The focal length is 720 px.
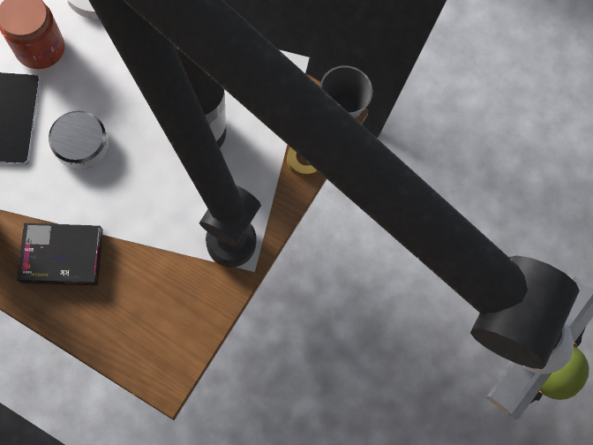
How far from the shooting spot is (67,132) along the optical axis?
108.3 centimetres

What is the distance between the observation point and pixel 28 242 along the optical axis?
3.431 ft

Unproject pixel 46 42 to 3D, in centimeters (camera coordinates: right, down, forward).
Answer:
(-37.8, -27.1, 108.3)

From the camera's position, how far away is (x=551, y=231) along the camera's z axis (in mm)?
1818

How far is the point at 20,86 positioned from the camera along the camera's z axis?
3.691 ft

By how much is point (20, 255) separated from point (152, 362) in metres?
0.245

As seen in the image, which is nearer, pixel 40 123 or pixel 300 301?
pixel 40 123

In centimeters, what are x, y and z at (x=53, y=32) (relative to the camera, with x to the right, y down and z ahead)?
(-36.8, -28.8, 108.6)

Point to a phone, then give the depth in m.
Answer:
[11, 118], 1.110 m

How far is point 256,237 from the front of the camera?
106.7cm

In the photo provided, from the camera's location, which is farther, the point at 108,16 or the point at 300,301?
the point at 300,301

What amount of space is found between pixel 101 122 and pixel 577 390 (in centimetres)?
76.2

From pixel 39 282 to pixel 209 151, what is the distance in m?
0.443

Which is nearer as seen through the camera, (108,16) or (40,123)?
(108,16)

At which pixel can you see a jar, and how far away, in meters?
(31, 32), 1.049 meters

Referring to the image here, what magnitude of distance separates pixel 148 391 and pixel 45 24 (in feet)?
1.832

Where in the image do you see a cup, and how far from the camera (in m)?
(348, 88), 1.150 m

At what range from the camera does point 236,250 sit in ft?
3.444

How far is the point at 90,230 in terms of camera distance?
3.469 ft

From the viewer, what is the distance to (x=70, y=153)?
107.5 cm
